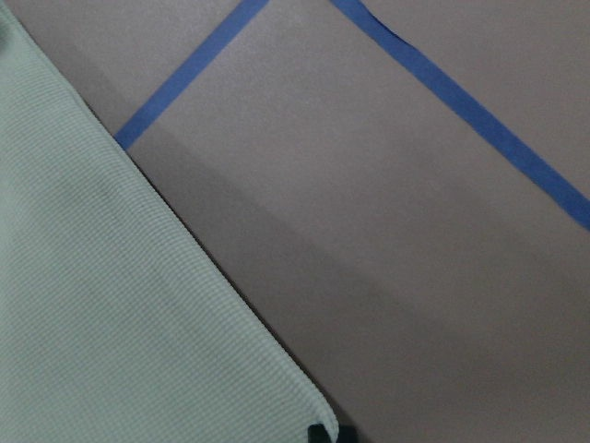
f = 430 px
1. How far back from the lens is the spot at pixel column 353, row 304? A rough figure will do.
7 in
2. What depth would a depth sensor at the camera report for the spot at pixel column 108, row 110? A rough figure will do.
8 in
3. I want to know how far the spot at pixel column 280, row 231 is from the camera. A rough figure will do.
8 in
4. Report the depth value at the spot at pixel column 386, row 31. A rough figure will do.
8 in
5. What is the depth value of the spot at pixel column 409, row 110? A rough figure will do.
7 in
